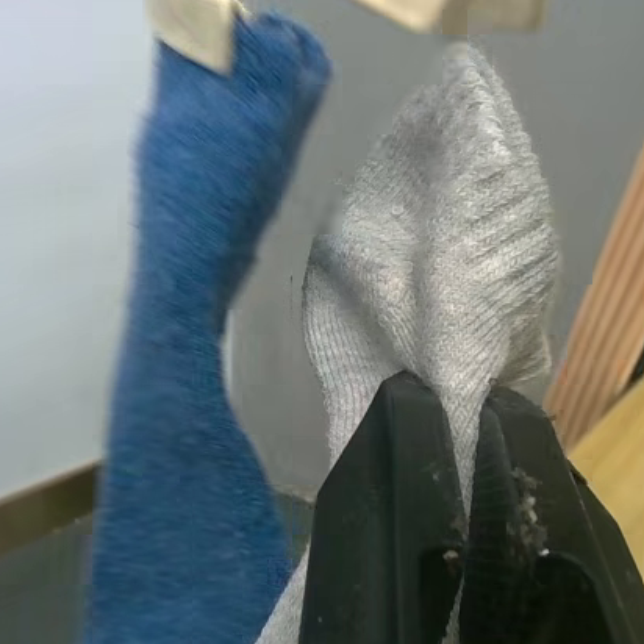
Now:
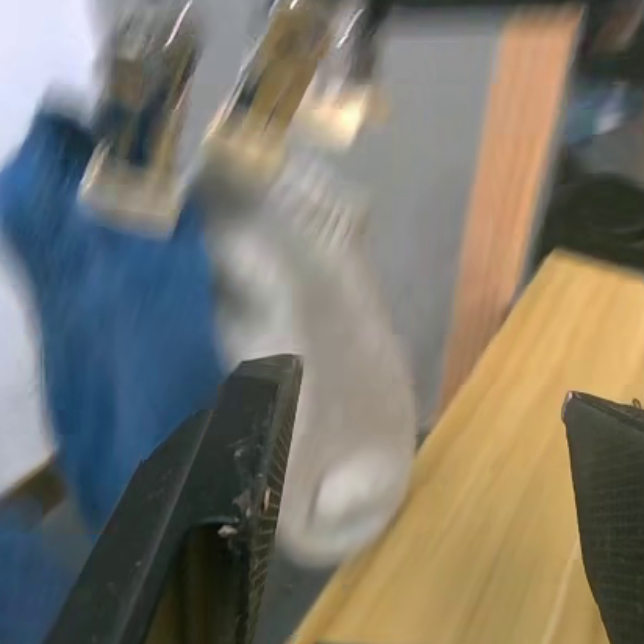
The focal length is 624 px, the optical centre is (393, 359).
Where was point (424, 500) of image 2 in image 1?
hidden
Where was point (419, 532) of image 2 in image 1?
out of view
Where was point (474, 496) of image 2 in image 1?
hidden
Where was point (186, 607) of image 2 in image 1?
on the gripper
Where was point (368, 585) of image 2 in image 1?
out of view
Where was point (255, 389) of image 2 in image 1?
on the gripper
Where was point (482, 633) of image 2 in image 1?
out of view
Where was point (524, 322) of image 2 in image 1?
[637, 413]
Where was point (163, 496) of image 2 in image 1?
on the gripper
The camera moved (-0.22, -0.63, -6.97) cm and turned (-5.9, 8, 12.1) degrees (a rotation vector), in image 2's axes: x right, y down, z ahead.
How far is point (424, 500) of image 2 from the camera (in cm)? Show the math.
Match in image 1: hidden, so can't triangulate
Estimated depth ≈ 37.1 cm
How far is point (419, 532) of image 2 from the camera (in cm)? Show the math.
Match in image 1: out of view, so can't triangulate
Estimated depth ≈ 35.5 cm
